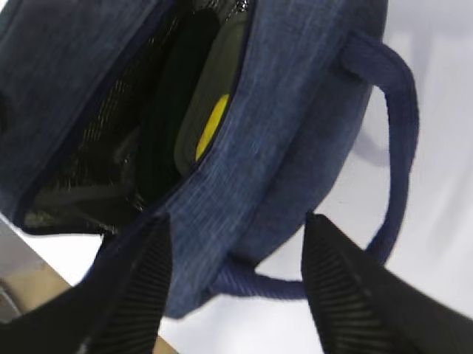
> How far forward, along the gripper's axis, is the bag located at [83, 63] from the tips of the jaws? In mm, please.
103 millimetres
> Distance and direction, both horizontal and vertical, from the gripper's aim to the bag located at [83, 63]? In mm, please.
Left 79 millimetres; up 41 millimetres
